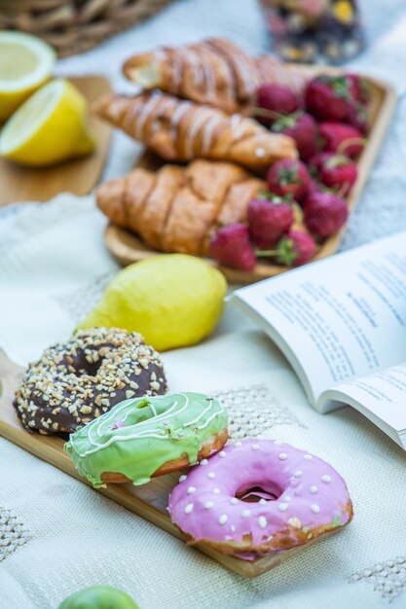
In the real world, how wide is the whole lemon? Looks like 5.7 cm.
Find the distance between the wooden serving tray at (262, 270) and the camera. Roughly 81.8 cm from the viewpoint.
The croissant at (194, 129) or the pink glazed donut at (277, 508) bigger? The croissant, I'd say.
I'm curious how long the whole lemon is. My estimate is 9.2 cm.
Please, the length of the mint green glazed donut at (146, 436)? Approximately 8.0 cm.
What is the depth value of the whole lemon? Approximately 75.9 cm.
